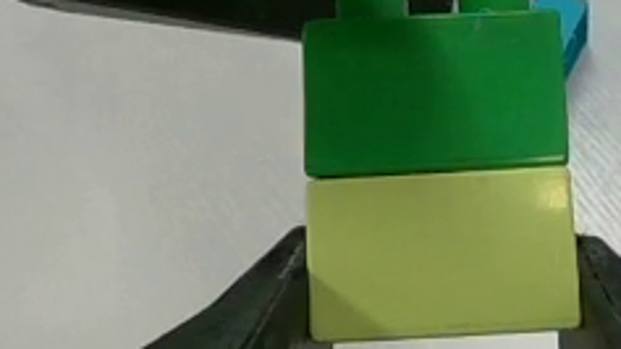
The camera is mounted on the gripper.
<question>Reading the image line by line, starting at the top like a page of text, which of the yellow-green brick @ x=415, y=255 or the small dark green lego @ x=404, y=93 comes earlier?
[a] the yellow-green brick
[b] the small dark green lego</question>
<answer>b</answer>
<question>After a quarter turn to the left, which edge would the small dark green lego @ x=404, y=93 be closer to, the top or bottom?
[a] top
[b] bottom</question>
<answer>a</answer>
